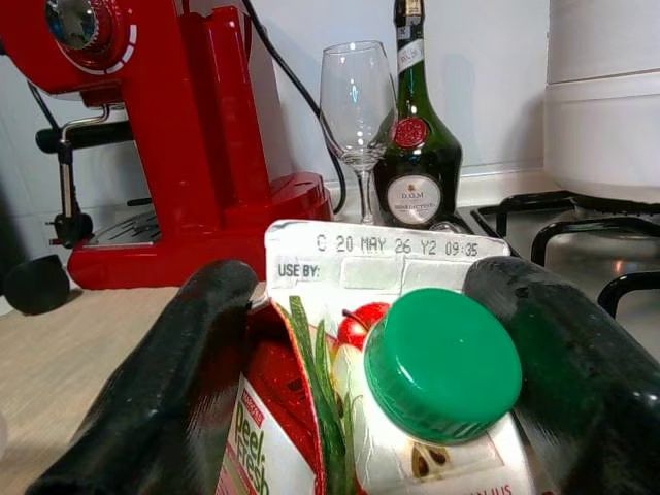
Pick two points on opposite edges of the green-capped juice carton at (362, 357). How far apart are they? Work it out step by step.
True size ≈ 5.2 cm
Endpoints: (250, 357), (518, 357)
Size in pixels = 518 - 250 = 268 px
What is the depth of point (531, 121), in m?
0.49
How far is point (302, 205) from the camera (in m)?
0.39
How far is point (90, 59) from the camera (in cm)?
33.4
